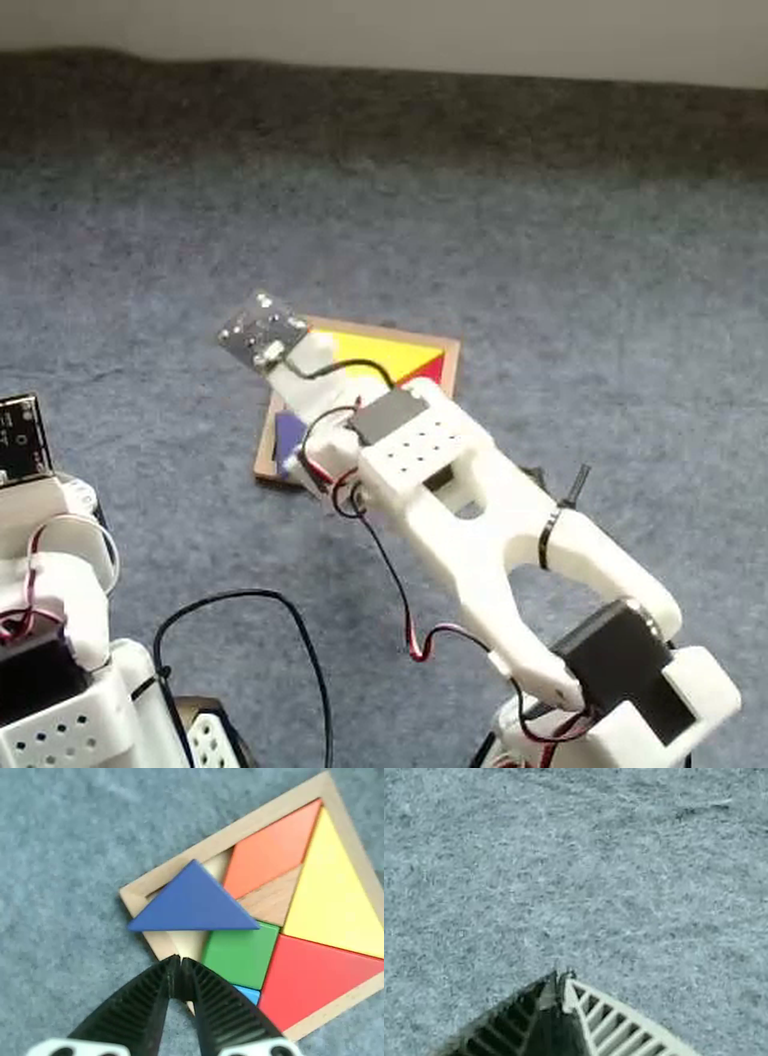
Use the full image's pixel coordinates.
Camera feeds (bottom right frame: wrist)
From where the picture was taken, the surface at <407, 852> is about 9.1 inches away.
The camera sees the surface at <703, 822> at a depth of 8.5 inches.
In this image, the depth of the surface at <750, 876> is roughly 8.0 inches.
Along the camera's viewing axis, the surface at <708, 1000> is 7.4 inches out.
